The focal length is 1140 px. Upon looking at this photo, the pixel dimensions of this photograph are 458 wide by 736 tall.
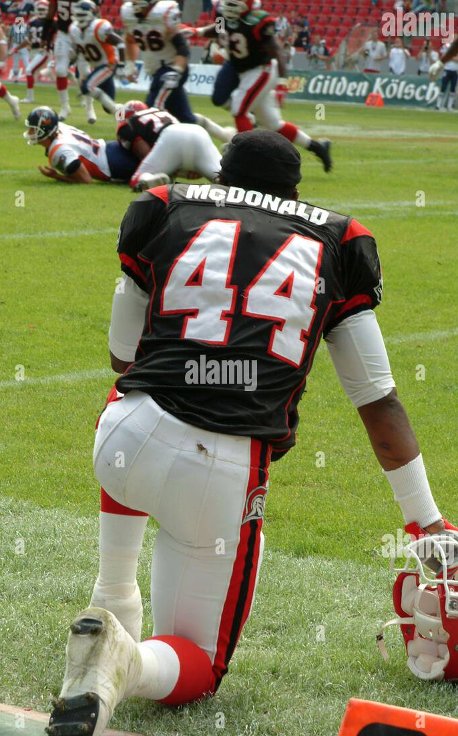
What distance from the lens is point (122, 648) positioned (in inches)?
95.9

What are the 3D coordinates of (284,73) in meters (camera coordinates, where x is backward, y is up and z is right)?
(-12.29, 3.14, 0.59)

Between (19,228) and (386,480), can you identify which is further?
(19,228)

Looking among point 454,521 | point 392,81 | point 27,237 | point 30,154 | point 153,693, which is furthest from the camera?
point 392,81

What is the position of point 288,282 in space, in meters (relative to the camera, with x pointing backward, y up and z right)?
(-2.73, 0.20, 0.14)

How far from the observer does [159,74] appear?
12541mm

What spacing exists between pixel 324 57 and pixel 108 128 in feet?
42.6

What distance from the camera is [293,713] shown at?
9.27 ft

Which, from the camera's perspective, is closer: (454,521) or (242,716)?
(242,716)

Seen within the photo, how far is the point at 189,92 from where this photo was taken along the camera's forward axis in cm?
2607

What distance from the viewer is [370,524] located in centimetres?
414

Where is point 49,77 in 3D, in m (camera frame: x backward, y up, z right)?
(-26.62, 6.72, -4.17)

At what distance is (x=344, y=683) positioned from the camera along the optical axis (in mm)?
2979

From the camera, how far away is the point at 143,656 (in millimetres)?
2569

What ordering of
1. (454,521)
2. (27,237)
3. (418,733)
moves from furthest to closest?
(27,237) → (454,521) → (418,733)

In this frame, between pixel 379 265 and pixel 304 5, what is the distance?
1139 inches

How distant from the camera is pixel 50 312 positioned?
22.8ft

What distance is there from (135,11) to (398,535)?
392 inches

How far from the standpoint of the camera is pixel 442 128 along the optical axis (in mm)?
19919

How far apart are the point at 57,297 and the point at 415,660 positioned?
188 inches

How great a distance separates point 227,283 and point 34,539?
154 centimetres

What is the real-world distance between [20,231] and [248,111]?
4.07 metres

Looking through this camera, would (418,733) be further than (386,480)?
No
